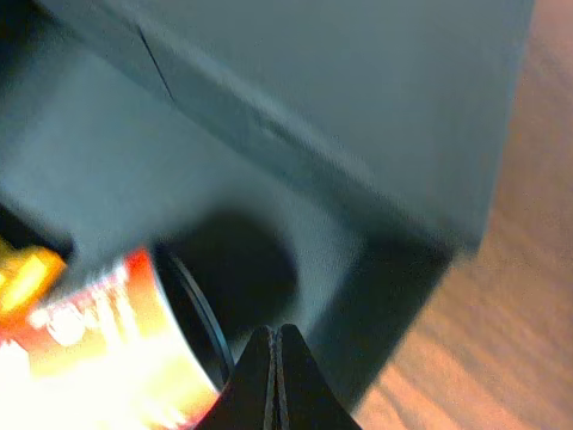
In terms of distance from the camera, does the spot at (160, 54) exceed the spot at (568, 329)? Write 1 for yes and 0 for no.
0
Estimate how far from the lens the spot at (405, 195) is.
118 mm
Could you estimate how far the spot at (111, 128) is from the camera?
183 mm
Say the depth of the spot at (404, 165).
122 mm
If I'm looking through this camera, how far away is the spot at (541, 338)?
216 mm
dist the spot at (111, 128) to the spot at (404, 165)?
138 mm
the depth at the spot at (142, 142)?
185 mm
